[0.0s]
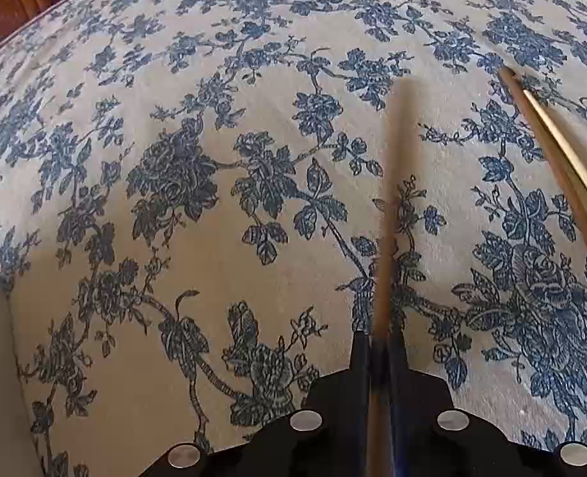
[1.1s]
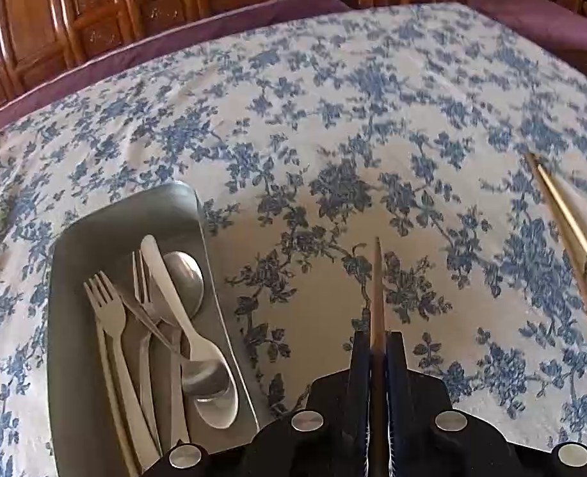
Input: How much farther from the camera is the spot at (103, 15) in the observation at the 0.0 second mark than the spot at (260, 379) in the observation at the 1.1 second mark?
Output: 4.1 inches
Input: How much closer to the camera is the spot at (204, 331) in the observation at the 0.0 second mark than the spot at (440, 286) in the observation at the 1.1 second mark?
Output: 4.4 inches
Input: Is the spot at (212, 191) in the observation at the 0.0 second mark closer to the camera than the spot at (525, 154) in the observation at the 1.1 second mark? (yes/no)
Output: Yes
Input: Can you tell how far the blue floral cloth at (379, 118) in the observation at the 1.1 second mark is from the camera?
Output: 15.5 inches
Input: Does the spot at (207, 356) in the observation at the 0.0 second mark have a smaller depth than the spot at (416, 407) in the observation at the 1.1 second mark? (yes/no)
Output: No
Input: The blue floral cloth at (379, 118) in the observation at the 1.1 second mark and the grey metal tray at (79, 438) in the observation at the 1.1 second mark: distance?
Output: 15.2 inches
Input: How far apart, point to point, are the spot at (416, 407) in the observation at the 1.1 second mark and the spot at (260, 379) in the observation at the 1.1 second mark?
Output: 6.5 inches
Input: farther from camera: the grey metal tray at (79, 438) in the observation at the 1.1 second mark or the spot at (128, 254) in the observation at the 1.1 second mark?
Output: The spot at (128, 254) in the observation at the 1.1 second mark
